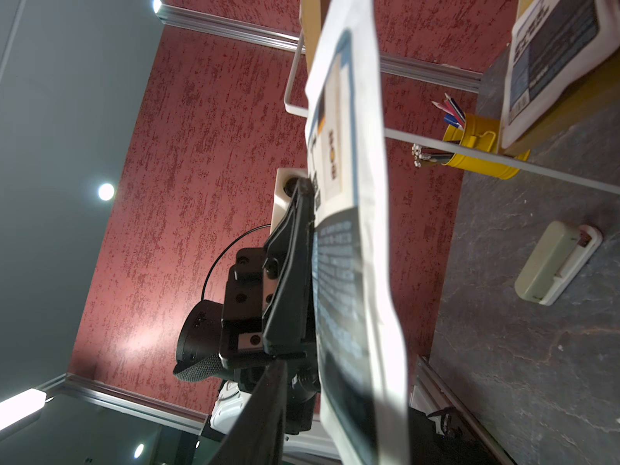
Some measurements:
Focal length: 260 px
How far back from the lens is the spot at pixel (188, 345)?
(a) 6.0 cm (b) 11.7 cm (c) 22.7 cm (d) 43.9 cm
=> c
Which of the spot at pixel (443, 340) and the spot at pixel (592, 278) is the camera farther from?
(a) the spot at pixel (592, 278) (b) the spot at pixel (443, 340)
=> b
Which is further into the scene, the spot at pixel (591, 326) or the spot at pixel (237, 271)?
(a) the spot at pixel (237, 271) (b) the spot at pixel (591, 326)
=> b
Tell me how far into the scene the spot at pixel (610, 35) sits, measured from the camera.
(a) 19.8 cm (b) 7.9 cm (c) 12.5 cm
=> c
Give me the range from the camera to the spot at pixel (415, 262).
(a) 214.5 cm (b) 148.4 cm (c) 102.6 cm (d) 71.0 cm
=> d
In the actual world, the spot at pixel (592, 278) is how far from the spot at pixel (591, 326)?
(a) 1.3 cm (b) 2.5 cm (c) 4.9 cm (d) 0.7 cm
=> c
